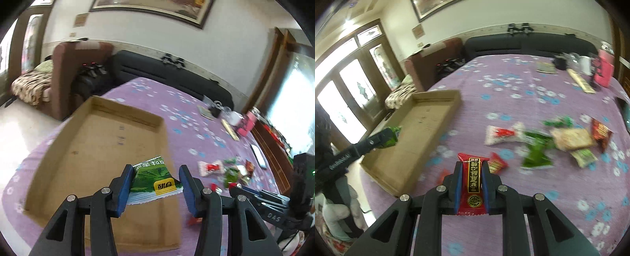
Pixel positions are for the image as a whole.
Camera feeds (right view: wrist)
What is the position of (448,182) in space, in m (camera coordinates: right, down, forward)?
(-0.018, 0.038, 0.087)

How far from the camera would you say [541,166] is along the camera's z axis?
0.533ft

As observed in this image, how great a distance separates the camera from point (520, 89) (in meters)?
0.307

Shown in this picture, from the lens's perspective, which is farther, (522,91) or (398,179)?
(522,91)

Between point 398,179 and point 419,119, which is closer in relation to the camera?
point 398,179

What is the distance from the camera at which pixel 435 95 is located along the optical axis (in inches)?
14.02

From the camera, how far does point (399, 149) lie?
0.267 meters

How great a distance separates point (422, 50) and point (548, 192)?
5.157 feet

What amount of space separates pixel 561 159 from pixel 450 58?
170.4 centimetres

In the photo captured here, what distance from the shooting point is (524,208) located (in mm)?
62

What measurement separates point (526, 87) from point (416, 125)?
33.1cm

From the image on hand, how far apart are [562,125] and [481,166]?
0.644 ft

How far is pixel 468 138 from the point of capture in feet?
0.796

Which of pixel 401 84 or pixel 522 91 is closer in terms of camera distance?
pixel 522 91

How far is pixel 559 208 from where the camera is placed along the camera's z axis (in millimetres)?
109

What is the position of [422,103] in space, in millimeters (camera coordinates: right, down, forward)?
(-171, -103, 384)

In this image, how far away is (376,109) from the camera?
2.248 meters
